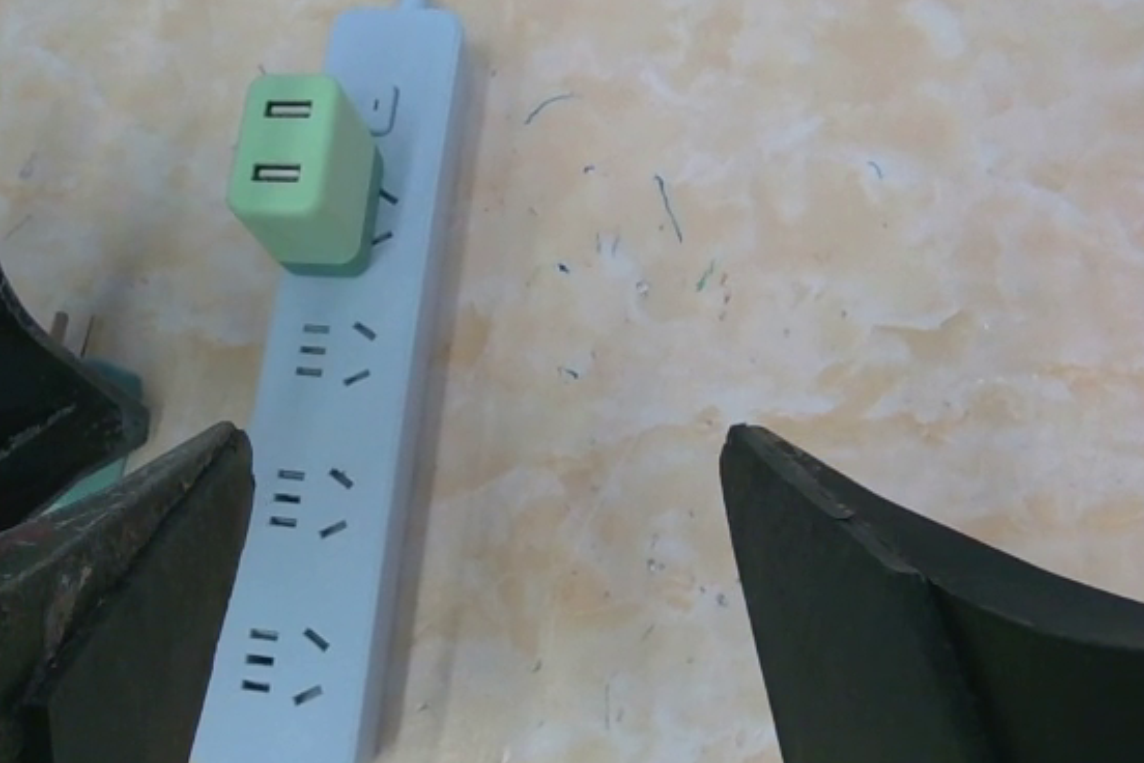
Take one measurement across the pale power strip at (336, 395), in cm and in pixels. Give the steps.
Physical span ≈ 4.6 cm
Opposite edges: (259, 382), (421, 411)
Apparent span = √((421 - 259)² + (411 - 382)²) = 165 px
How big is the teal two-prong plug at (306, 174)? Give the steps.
Physical span ≈ 5.4 cm
Opposite edges: (292, 272), (321, 75)
Apparent span = √((321 - 292)² + (272 - 75)²) = 199 px
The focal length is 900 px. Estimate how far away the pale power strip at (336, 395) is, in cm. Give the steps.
Depth = focal length · physical span / apparent span = 900 · 4.6 / 165 = 25.1 cm
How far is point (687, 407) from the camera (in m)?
0.267
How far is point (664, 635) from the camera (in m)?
0.249
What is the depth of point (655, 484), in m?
0.262
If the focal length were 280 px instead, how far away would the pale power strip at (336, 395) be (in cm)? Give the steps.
Depth = focal length · physical span / apparent span = 280 · 4.6 / 165 = 7.8 cm
